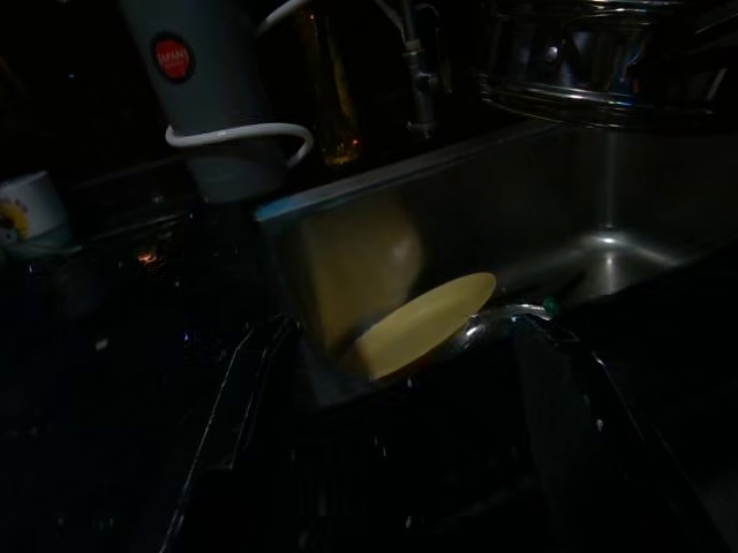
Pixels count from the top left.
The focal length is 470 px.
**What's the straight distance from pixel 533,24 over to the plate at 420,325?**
They're about 0.362 m apart.

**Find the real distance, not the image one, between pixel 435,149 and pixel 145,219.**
It's about 0.355 m.

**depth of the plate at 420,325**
Around 0.546 m.

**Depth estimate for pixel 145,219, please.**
About 0.534 m.

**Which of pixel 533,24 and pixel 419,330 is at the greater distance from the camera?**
Pixel 419,330 lies farther out.

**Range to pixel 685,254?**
Roughly 0.564 m from the viewpoint.

